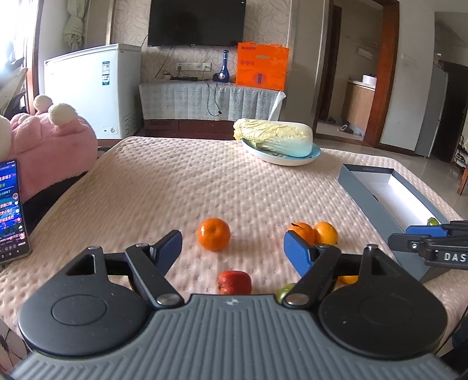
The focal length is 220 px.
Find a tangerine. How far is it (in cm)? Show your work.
Location: (213, 233)
Endpoints: (196, 234), (230, 234)
Apparent span = 230 - 196 = 34 px
Actual span ≈ 4.0 cm
Depth = focal length × actual span / apparent span = 220 × 4.0 / 34 = 25.9 cm
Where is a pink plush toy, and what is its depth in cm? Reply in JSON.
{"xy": [49, 146], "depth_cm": 27.6}
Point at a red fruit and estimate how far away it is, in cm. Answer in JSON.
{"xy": [234, 282], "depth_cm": 19.0}
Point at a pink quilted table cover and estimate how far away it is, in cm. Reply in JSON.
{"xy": [181, 181], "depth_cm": 39.6}
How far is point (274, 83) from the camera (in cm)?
163.5
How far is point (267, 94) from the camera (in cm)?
166.4
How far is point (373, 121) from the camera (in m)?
2.333
